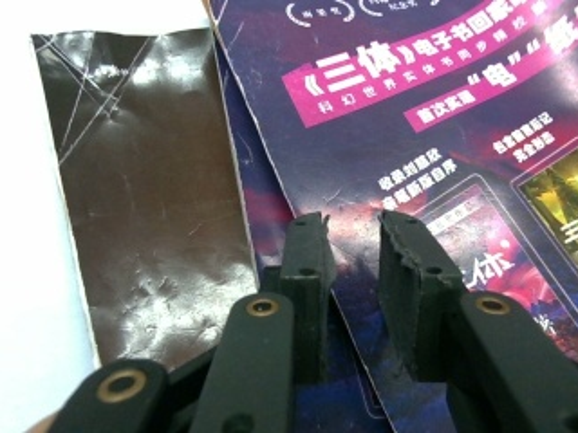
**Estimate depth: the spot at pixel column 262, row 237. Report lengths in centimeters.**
12.8cm, roughly.

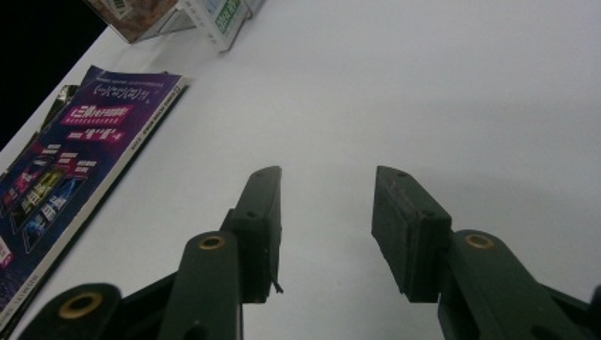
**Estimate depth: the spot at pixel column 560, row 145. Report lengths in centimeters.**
12.8cm, roughly.

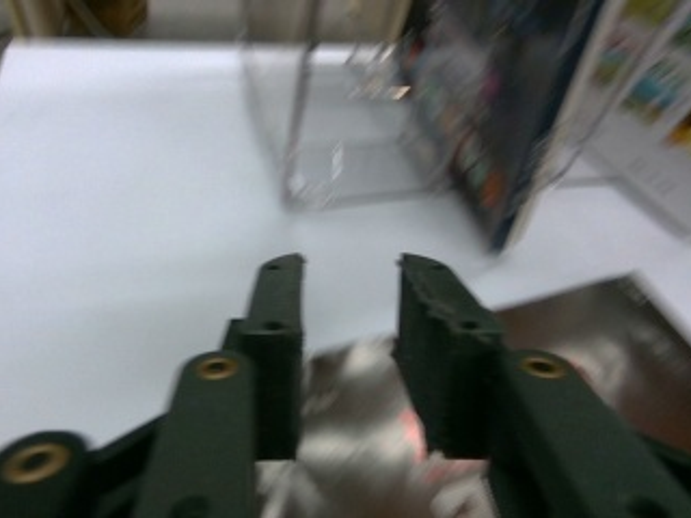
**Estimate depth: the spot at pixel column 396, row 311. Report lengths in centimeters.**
19.9cm, roughly.

